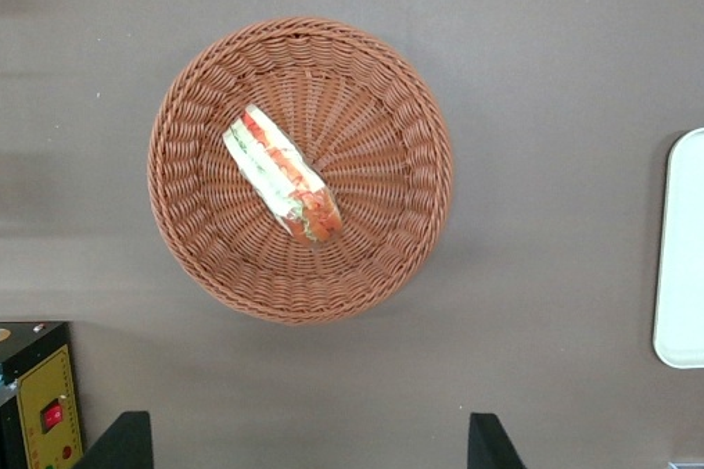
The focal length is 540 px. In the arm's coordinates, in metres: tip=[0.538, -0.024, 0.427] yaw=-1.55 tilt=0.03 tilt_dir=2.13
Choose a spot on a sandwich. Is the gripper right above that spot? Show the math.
Sandwich: pixel (283, 171)
Where the gripper would land: (349, 228)
Gap right in the image ≈ -0.055 m
Gap up in the image ≈ 0.064 m
Image right, in the arm's axes = (cos(yaw), sin(yaw)) = (cos(-1.55), sin(-1.55)) = (0.021, -1.000)
Image up, in the arm's axes = (-sin(yaw), cos(yaw)) = (1.000, 0.021)
Move = gap right × image right + gap up × image up = -0.055 × (0.021, -1.000) + 0.064 × (1.000, 0.021) = (0.063, 0.056) m
Target = tip + move = (0.538, -0.024) + (0.063, 0.056) = (0.601, 0.032) m
Length of the move = √(0.063² + 0.056²) = 0.084 m
Lined up (within 0.02 m)? 0.084 ≥ 0.02, so no
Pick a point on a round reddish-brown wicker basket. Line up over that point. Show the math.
Round reddish-brown wicker basket: pixel (394, 243)
Where the gripper would land: (349, 228)
Gap right in the image ≈ 0.046 m
Gap up in the image ≈ -0.014 m
Image right, in the arm's axes = (cos(yaw), sin(yaw)) = (cos(-1.55), sin(-1.55)) = (0.021, -1.000)
Image up, in the arm's axes = (-sin(yaw), cos(yaw)) = (1.000, 0.021)
Move = gap right × image right + gap up × image up = 0.046 × (0.021, -1.000) + (-0.014) × (1.000, 0.021) = (-0.013, -0.046) m
Target = tip + move = (0.538, -0.024) + (-0.013, -0.046) = (0.525, -0.070) m
Length of the move = √((-0.013)² + (-0.046)²) = 0.048 m
Lined up to begin with (within 0.02 m)? 0.048 ≥ 0.02, so no
